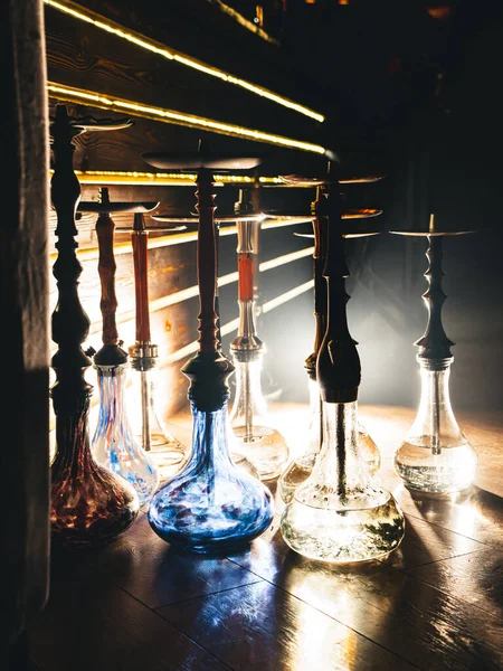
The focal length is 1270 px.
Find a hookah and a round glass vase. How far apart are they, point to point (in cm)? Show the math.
Hookah: at (70, 394), depth ≈ 196.6 cm
Round glass vase: at (84, 483), depth ≈ 199.9 cm
Offset across the image ≈ 14.3 cm
Depth offset = 199.9 − 196.6 = 3.3 cm
Straight-line distance = √(offset across the image² + depth offset²) = √(14.3² + 3.3²) = 14.7 cm
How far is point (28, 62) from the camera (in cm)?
117.7
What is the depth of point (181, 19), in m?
2.942
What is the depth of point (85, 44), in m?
2.474
